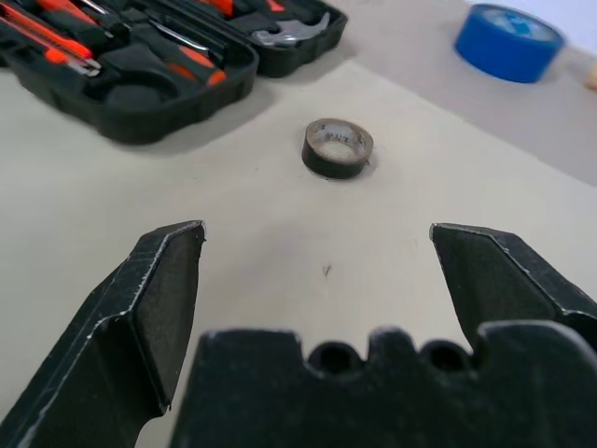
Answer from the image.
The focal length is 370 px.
What width must the gripper clear to close on the small dark tape roll at (326,131)? In cm, please.
Somewhere near 5 cm.

how far away is the small dark tape roll at (326,131) from the camera in this shot
In cm, please.
That's 27 cm.

